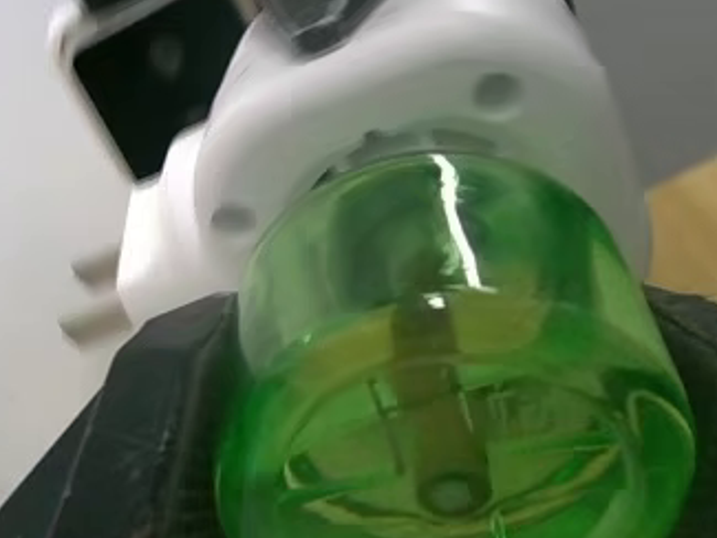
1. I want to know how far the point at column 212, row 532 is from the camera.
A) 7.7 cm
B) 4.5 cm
A)
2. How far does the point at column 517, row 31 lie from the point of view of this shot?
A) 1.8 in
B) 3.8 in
B)
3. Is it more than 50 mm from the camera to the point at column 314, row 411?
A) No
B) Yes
B)
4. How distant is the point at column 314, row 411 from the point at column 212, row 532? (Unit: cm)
1.5 cm
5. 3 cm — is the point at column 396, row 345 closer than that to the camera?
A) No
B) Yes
A)
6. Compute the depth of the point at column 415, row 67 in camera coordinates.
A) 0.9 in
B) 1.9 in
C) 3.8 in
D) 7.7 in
C)
